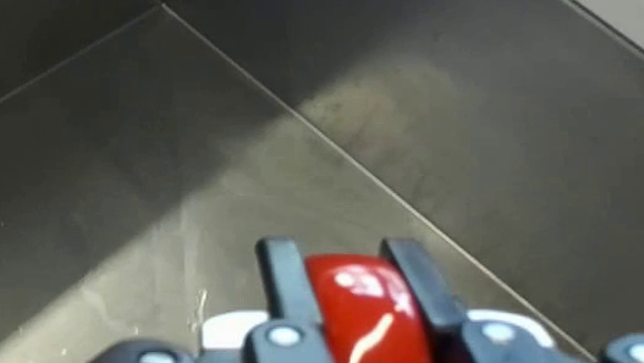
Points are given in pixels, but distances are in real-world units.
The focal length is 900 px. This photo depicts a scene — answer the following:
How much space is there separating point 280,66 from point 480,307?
16.2cm

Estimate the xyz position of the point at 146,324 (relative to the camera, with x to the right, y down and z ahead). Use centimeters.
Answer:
(-7.7, 6.2, 38.3)

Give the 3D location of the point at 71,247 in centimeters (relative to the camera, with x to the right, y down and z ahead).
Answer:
(-11.2, 3.0, 38.9)

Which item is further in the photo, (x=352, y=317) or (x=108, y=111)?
(x=108, y=111)

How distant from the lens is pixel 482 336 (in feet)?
0.437

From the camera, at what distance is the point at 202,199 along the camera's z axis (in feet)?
1.425

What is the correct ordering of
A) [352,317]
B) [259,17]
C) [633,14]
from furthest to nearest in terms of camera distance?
1. [259,17]
2. [633,14]
3. [352,317]

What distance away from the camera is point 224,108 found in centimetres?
47.7

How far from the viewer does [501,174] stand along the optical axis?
44.5 centimetres

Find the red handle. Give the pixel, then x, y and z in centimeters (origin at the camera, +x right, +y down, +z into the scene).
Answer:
(373,345), at (0.7, 2.5, 13.9)

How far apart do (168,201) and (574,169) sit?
185mm

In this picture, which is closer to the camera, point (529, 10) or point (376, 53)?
point (529, 10)

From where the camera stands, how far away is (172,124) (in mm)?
456

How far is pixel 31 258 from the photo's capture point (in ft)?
1.239

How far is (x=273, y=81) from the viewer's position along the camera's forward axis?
0.493m

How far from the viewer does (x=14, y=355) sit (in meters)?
0.350

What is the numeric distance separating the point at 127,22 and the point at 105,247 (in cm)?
15.0

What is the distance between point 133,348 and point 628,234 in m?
0.344
